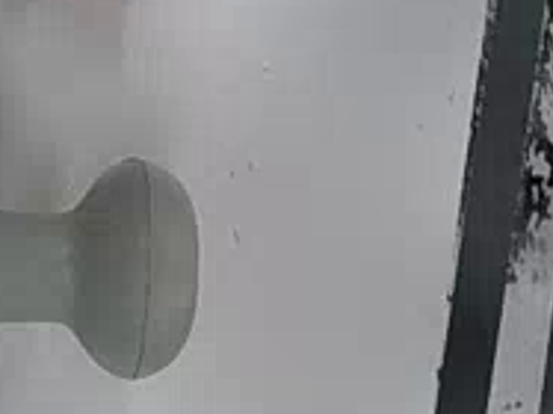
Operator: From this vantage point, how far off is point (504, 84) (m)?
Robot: 2.219 meters
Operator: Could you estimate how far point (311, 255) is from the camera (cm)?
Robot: 37.2 centimeters
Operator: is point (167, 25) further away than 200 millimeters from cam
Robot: yep
